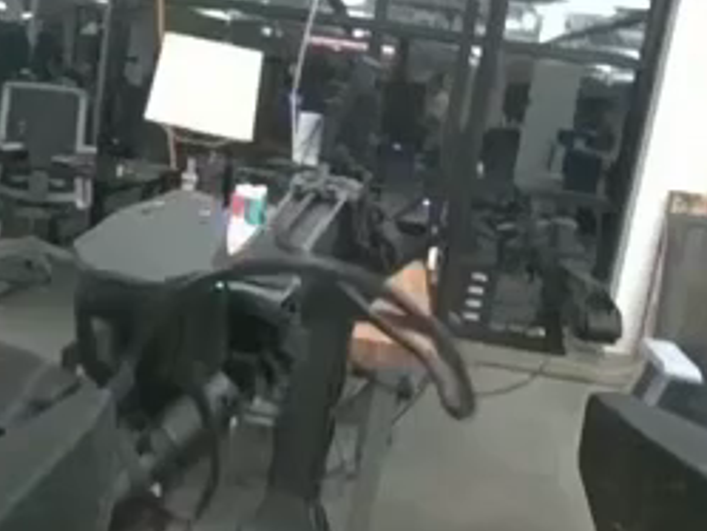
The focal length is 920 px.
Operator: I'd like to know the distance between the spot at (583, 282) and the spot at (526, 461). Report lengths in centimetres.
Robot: About 177.7 centimetres.
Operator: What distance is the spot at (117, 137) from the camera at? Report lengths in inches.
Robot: About 186.4 inches.
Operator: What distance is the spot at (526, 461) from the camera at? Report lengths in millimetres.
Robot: About 3515 millimetres.
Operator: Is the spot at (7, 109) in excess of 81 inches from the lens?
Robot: Yes.
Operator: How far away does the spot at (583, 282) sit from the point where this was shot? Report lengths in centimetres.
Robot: About 189.3 centimetres.
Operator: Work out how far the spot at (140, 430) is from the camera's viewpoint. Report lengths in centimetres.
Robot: About 38.1 centimetres.
